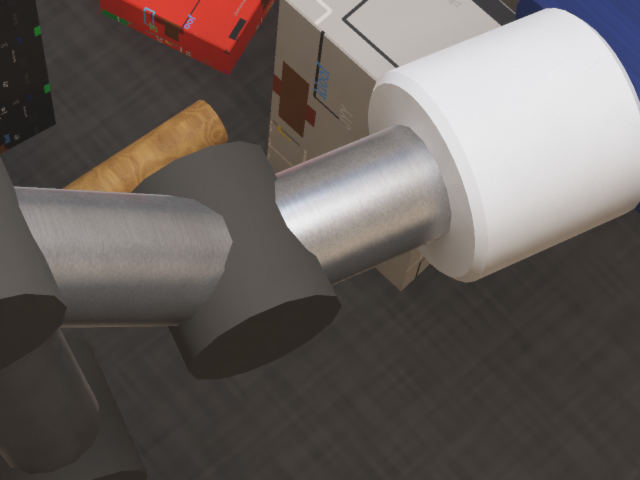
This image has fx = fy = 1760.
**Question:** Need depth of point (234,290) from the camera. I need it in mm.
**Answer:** 525 millimetres.

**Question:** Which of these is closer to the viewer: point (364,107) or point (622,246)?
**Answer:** Point (364,107).

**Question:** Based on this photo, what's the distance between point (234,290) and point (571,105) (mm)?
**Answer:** 123 millimetres.

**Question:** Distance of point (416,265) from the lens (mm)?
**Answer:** 842 millimetres.

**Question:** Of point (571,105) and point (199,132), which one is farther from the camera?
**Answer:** Point (199,132).

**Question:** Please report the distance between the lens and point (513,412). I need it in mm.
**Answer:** 838 millimetres.

